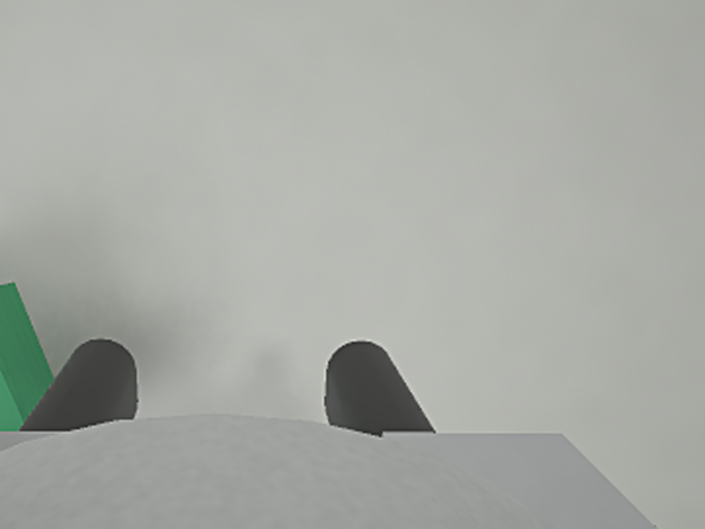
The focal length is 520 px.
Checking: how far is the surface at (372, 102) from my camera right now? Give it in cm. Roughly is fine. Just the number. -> 17
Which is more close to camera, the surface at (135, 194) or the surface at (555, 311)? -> surface at (135, 194)
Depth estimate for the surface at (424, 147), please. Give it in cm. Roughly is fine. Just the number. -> 18
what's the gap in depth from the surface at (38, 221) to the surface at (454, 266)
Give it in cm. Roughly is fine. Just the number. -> 3
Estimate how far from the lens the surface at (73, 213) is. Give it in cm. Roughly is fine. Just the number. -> 16
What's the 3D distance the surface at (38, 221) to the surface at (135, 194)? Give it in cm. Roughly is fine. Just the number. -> 3
